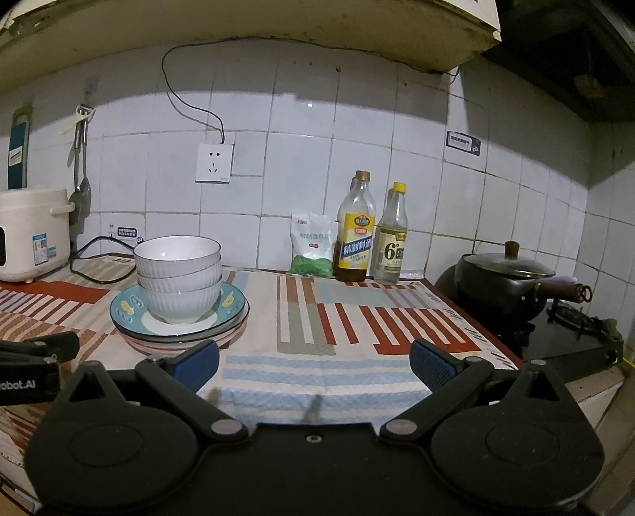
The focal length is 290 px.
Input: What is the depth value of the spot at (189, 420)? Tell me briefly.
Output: Roughly 5.8 cm.
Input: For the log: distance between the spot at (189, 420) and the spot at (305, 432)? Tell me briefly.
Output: Just about 2.7 cm.
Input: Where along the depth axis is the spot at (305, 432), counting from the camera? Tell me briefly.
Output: 5.7 cm, roughly.
